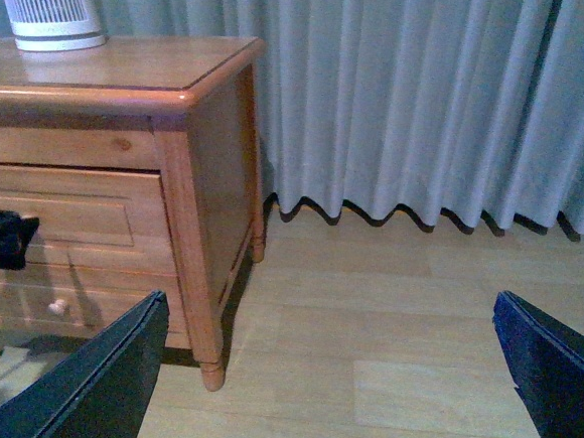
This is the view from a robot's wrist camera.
What's nearer the camera in this picture, pixel (18, 169) or pixel (155, 298)? Answer in JSON.
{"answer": "pixel (155, 298)"}

Work out whether pixel (278, 51) or pixel (89, 47) is the more distant one. Answer in JSON.
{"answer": "pixel (278, 51)"}

i need the depth for pixel (460, 82)
I need it in centimeters. Roughly is fine. Answer in JSON.
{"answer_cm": 88}

For this image, determine the depth of pixel (448, 43). I need it in centimeters. Roughly is fine. Answer in JSON.
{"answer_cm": 85}

How far into the scene is pixel (198, 23), counting from the camera (centimeters)? Roughly is fine. Answer in JSON.
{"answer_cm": 85}

Find the distance between pixel (155, 298) and pixel (198, 23). I need it in centimeters. Roughly is fine. Answer in JSON.
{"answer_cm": 89}

Distance from pixel (89, 47) to pixel (448, 43) (centimeters)? Roughly is fine. Answer in JSON.
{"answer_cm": 70}

